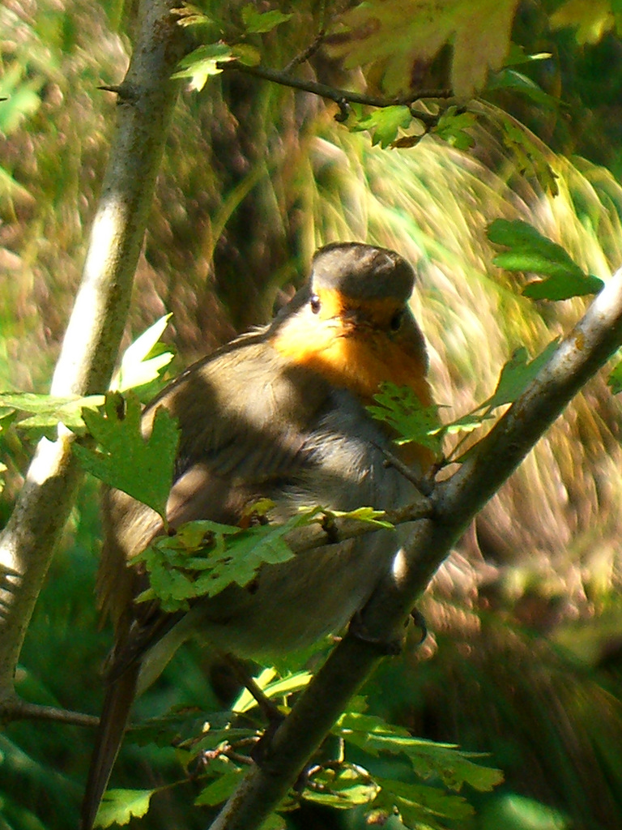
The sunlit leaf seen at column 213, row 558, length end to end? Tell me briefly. It's 0.037 m long.
